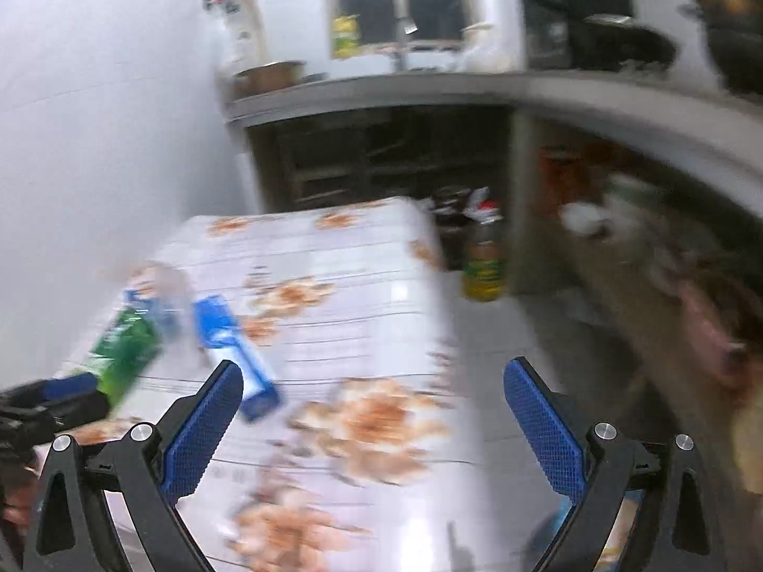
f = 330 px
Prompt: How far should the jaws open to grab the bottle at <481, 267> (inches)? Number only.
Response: 4.7

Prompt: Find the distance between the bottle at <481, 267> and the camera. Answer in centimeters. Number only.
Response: 103.9

